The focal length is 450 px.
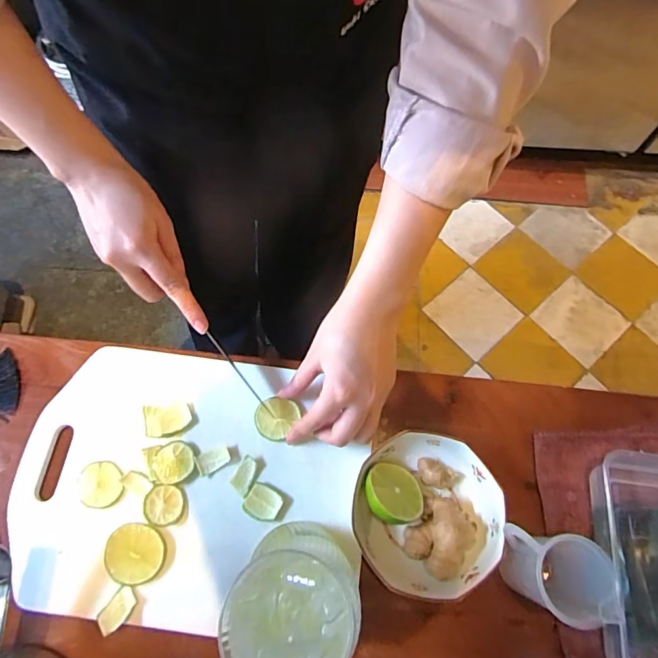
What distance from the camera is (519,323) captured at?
127.3 centimetres

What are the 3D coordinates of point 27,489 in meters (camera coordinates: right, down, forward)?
(-0.252, 0.134, 0.374)

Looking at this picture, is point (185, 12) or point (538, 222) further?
point (538, 222)

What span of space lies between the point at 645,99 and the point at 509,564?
1455 mm

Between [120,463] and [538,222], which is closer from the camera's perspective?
[120,463]

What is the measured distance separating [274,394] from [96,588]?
202 millimetres

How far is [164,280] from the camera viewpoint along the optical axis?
0.361 meters

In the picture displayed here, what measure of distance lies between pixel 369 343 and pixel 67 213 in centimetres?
141.3

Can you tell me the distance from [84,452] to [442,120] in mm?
381

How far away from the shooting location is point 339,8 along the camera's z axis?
37.9 centimetres

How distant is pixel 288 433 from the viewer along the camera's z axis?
391mm

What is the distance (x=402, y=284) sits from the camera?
0.340 meters

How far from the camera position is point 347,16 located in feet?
1.280

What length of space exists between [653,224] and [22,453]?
1.726m

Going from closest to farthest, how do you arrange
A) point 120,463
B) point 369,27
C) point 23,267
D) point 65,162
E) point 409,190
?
point 409,190
point 65,162
point 120,463
point 369,27
point 23,267

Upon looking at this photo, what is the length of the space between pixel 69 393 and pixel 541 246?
1335 mm

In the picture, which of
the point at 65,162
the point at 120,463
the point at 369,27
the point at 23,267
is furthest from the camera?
the point at 23,267

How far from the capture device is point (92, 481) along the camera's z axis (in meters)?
0.374

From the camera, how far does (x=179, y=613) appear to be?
1.121 feet

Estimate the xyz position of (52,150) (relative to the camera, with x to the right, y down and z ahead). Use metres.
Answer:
(-0.207, -0.134, 0.335)

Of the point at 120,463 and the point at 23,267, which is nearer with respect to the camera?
the point at 120,463

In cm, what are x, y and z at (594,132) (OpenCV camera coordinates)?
(82.2, -61.1, 138.8)

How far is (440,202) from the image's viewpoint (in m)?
0.309
